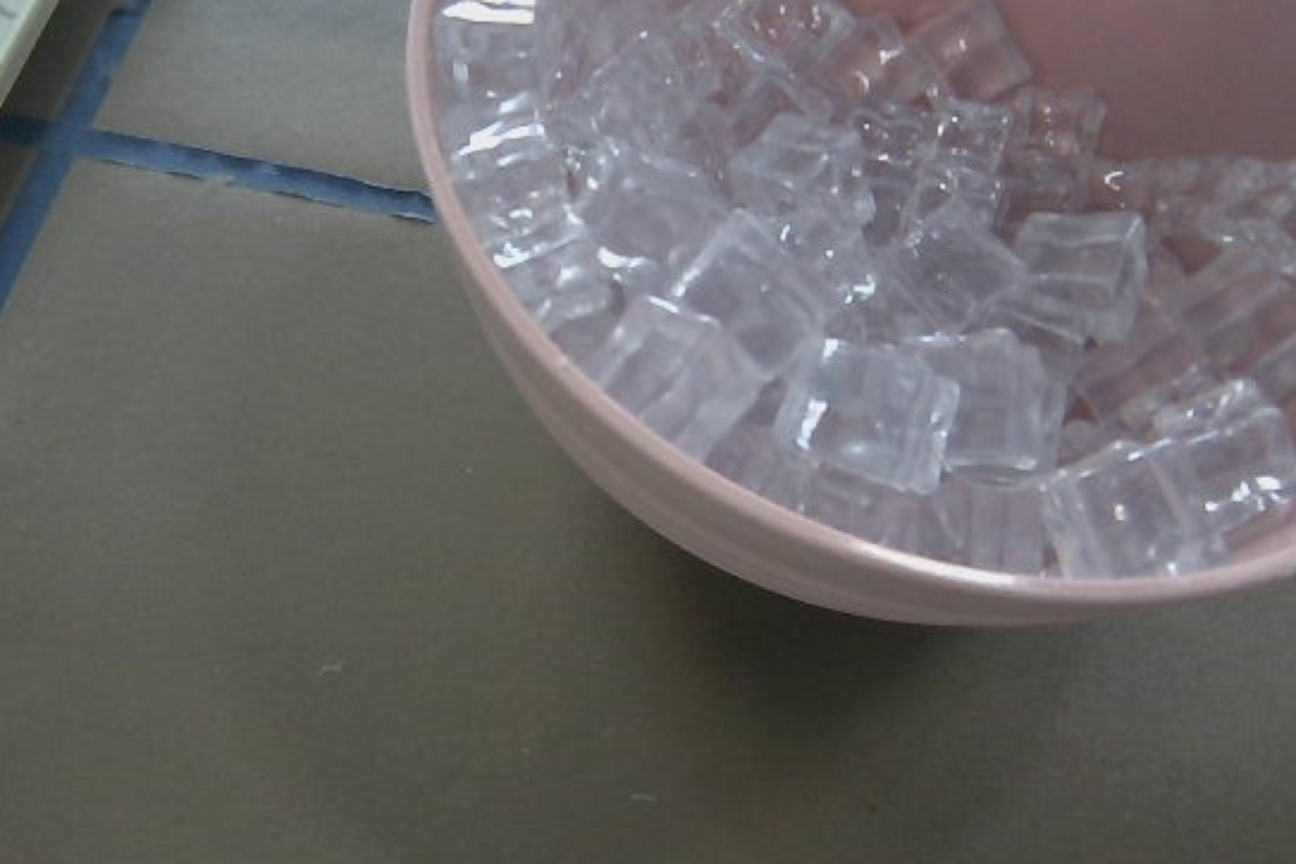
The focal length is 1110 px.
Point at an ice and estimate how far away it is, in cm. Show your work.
Location: (869, 411)
Edges: (785, 393), (947, 432)
Apparent size = sqrt((947 - 785)**2 + (432 - 393)**2) = 167 px
True size ~ 2.9 cm
Distance = focal length * true size / apparent size = 1110 * 2.9 / 167 = 19.3 cm
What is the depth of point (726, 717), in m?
0.244
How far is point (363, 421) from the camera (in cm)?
27.1
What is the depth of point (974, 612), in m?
0.172
